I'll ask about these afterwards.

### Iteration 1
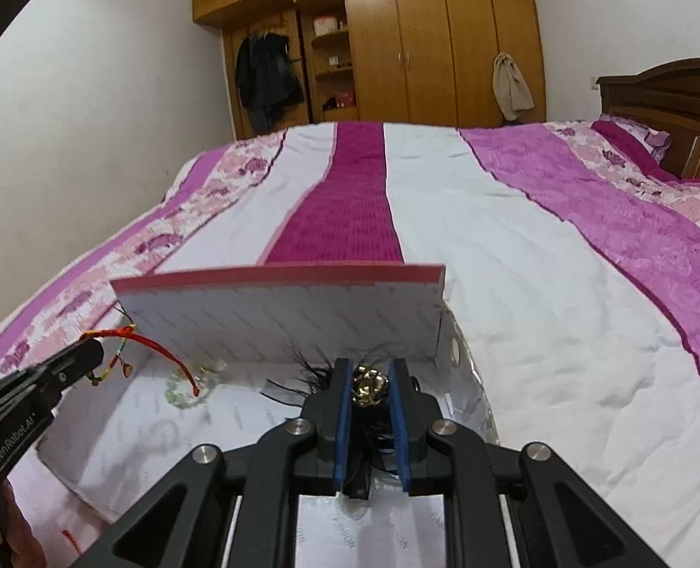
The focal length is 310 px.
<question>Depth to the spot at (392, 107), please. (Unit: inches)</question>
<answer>85.0 inches</answer>

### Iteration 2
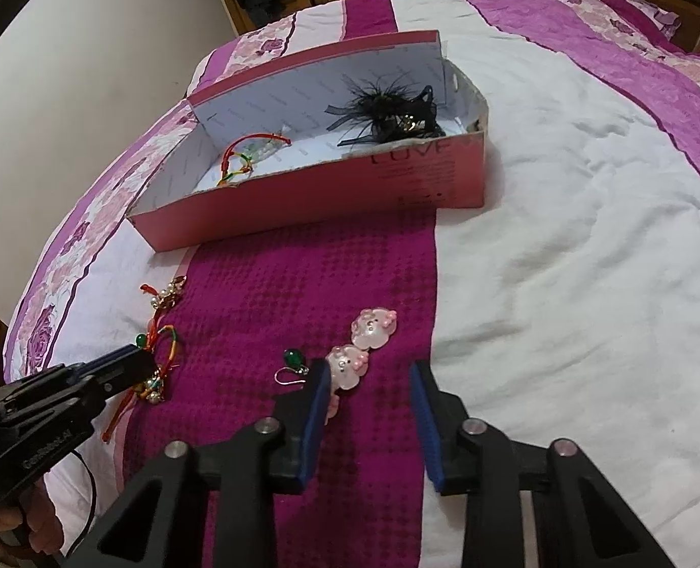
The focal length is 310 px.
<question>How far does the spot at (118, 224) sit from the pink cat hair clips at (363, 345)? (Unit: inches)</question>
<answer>14.9 inches</answer>
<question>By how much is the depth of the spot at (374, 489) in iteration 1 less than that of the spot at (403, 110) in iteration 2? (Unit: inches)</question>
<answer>2.5 inches</answer>

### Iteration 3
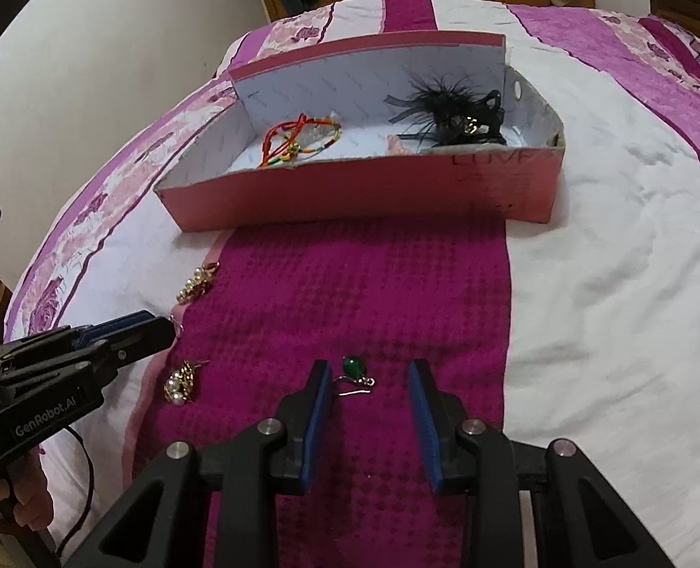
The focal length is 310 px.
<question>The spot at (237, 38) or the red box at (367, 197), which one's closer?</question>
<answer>the red box at (367, 197)</answer>
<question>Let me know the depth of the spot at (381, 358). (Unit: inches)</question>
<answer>5.0 inches</answer>
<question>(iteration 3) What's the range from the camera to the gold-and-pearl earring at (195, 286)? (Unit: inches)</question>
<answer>7.0 inches</answer>
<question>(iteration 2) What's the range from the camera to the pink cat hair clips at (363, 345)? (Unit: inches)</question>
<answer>5.3 inches</answer>

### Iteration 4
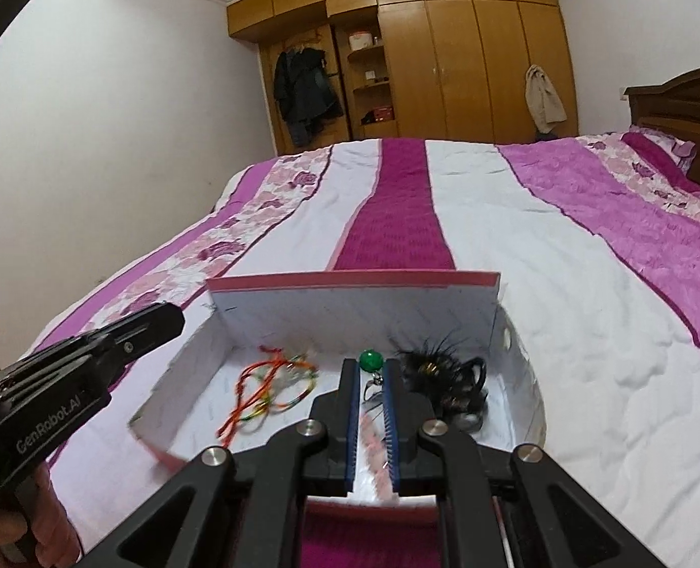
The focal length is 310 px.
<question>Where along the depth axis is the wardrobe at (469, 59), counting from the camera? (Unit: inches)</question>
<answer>73.2 inches</answer>
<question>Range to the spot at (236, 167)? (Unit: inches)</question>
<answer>99.3 inches</answer>
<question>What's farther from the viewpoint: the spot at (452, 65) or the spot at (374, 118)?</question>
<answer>the spot at (374, 118)</answer>

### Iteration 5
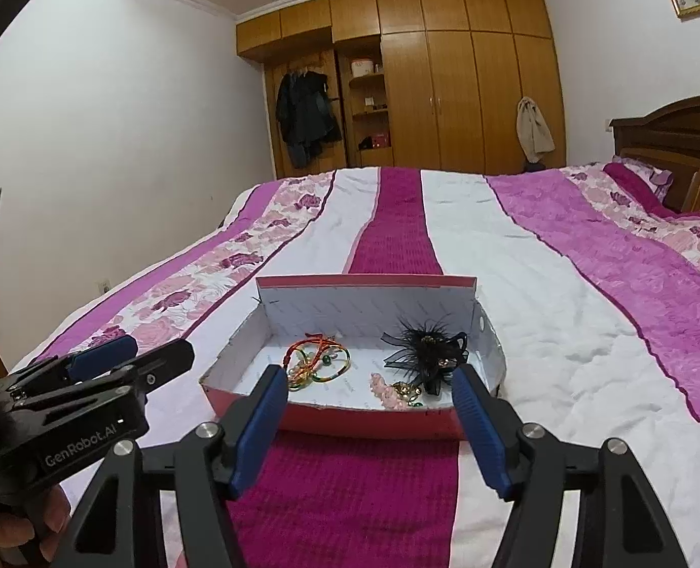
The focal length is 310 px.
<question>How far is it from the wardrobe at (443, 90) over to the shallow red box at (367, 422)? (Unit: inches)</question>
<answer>106.8 inches</answer>
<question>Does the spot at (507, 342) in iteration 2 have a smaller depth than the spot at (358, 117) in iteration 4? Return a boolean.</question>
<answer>true</answer>
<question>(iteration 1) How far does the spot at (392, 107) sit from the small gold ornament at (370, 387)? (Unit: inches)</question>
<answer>99.1 inches</answer>
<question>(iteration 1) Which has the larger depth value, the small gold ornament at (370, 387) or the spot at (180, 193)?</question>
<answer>the spot at (180, 193)</answer>
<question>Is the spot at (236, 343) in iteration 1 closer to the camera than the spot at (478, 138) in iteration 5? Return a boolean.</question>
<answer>true</answer>
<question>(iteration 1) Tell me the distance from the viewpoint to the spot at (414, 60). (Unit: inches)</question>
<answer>75.7 inches</answer>
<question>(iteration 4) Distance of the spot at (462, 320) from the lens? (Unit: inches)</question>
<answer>9.6 inches</answer>
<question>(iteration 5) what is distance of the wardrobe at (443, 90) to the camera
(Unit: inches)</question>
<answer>85.3 inches</answer>
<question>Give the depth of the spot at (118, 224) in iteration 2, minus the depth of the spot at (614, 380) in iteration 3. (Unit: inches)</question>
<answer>9.1 inches</answer>
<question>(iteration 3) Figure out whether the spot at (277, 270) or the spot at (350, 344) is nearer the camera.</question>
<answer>the spot at (350, 344)</answer>
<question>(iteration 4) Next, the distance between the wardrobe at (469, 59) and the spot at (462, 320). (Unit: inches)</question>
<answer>101.2 inches</answer>
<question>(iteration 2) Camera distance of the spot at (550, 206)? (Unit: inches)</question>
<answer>5.9 inches</answer>
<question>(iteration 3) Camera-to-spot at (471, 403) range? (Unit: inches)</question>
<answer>4.1 inches</answer>
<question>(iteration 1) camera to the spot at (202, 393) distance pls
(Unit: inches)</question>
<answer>8.3 inches</answer>
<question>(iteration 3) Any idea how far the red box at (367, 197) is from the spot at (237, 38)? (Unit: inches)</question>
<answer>115.9 inches</answer>
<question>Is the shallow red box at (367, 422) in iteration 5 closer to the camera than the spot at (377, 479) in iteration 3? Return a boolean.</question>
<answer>false</answer>
